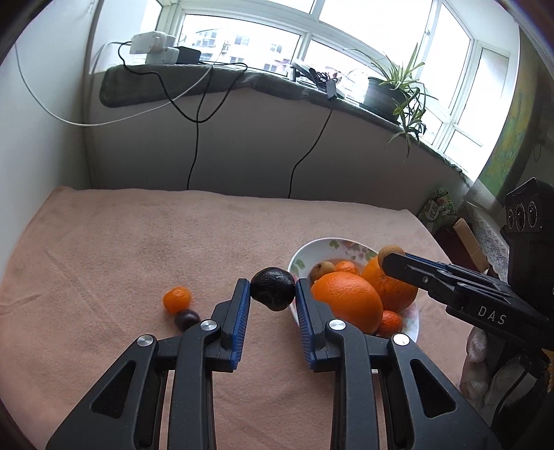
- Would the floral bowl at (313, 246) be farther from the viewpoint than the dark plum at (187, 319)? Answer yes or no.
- yes
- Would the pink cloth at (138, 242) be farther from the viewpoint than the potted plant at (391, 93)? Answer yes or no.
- no
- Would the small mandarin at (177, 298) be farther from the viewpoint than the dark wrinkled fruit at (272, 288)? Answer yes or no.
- yes
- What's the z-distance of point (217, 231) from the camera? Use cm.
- 27.1cm
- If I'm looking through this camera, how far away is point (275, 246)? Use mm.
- 278mm
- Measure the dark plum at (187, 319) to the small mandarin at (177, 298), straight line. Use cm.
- 2.3cm
